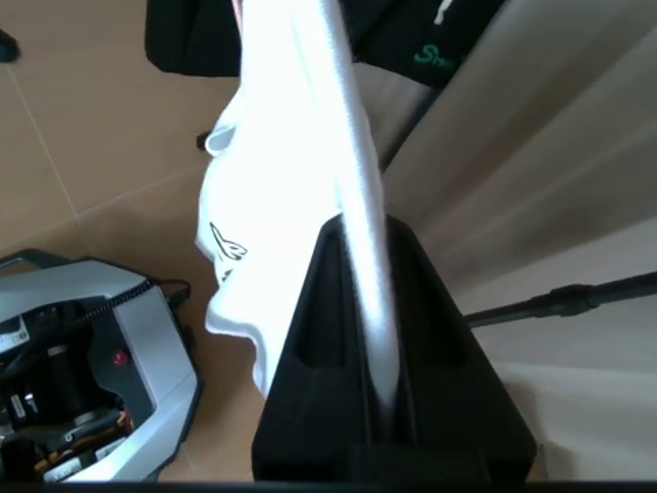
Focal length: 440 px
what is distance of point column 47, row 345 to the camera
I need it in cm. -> 90.1
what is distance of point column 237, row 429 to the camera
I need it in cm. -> 112.9
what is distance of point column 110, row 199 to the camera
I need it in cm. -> 117.2
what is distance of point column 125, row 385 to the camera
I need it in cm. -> 90.8
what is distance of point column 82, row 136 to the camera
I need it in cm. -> 119.2
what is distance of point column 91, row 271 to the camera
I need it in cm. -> 100.0
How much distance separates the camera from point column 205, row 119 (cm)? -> 130.2
